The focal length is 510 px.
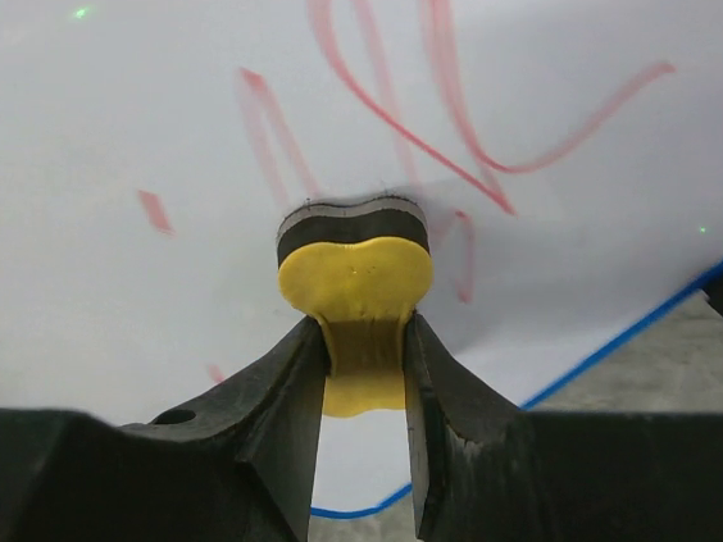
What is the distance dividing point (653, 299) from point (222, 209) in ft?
0.484

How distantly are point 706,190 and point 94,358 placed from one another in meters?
0.191

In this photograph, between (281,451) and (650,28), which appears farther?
(650,28)

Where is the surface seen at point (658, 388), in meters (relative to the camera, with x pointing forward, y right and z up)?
(0.207, 0.126, -0.050)

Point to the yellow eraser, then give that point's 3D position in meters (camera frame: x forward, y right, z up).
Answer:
(355,281), at (0.120, -0.001, -0.002)

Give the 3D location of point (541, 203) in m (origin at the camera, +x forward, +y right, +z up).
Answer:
(0.133, 0.048, 0.018)

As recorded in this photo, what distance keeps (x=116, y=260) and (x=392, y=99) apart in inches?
3.22

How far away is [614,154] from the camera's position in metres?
0.135

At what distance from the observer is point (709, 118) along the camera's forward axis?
13.2 centimetres

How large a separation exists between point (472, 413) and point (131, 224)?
0.094m

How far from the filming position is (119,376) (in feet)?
0.525

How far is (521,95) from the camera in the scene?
0.111 metres

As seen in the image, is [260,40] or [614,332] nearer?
[260,40]

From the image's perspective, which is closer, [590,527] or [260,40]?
[590,527]

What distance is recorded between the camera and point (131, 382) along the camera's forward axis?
162mm

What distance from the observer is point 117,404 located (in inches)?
6.63

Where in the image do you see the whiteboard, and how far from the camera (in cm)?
(131, 103), 10.7 cm

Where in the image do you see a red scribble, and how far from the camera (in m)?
[444, 160], 0.120 m

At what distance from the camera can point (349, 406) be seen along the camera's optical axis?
153mm

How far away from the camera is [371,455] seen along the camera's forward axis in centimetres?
21.9
